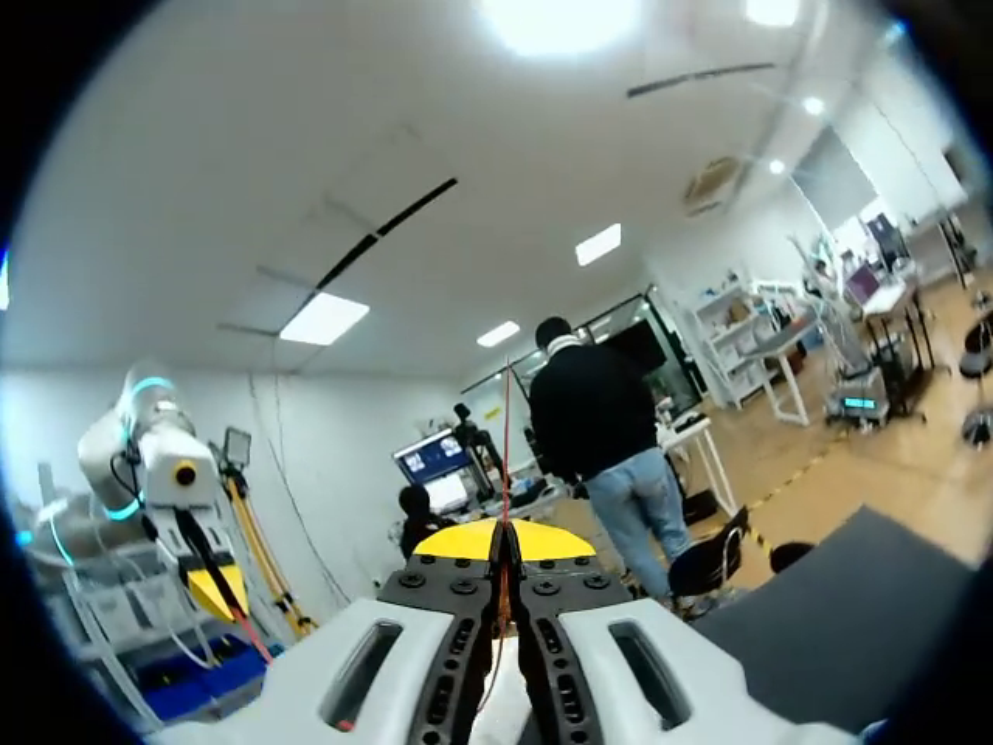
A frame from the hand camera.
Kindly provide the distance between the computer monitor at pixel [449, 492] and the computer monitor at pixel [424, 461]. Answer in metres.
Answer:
~0.332 metres
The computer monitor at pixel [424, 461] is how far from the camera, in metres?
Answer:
~2.592 metres
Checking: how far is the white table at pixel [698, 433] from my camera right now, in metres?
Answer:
~1.576 metres
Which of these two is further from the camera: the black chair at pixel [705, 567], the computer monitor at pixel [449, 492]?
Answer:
the computer monitor
